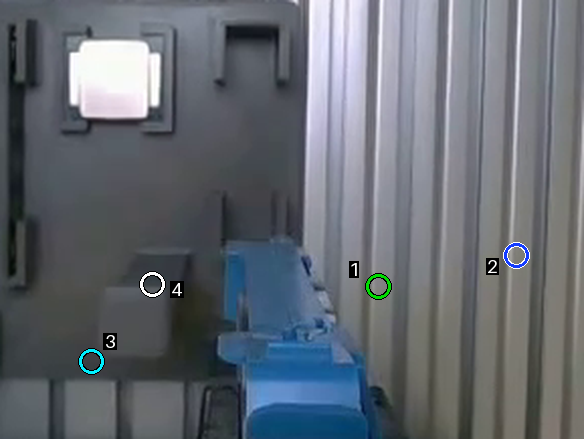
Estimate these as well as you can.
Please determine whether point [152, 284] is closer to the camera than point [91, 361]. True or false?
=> true
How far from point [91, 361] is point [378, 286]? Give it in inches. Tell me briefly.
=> The estimated distance from point [91, 361] to point [378, 286] is 7 inches.
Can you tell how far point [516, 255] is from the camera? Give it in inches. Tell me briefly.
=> The camera is separated from point [516, 255] by 18 inches.
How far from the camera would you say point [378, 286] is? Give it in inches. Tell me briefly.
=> The estimated depth of point [378, 286] from the camera is 18 inches.
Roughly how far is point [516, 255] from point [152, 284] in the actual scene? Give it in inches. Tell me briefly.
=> The Euclidean distance from point [516, 255] to point [152, 284] measures 9 inches.
